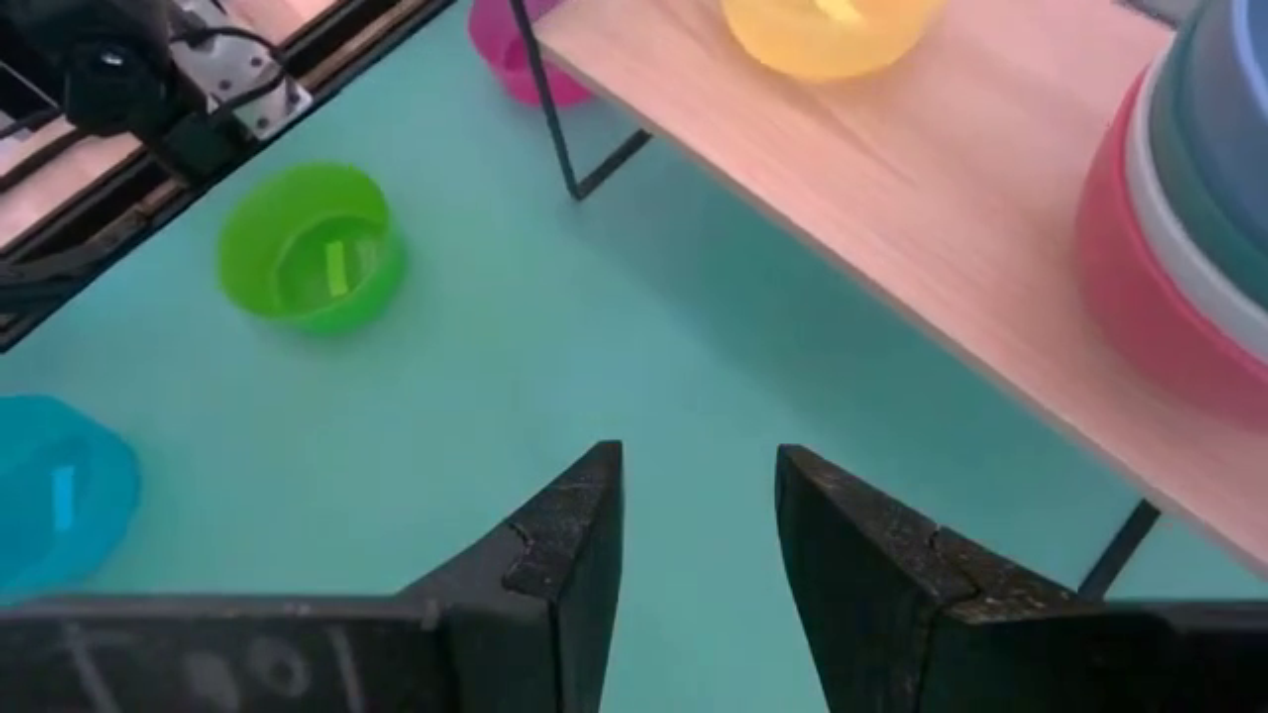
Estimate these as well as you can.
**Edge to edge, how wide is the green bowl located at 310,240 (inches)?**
5.3

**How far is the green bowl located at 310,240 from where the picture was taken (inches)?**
19.1

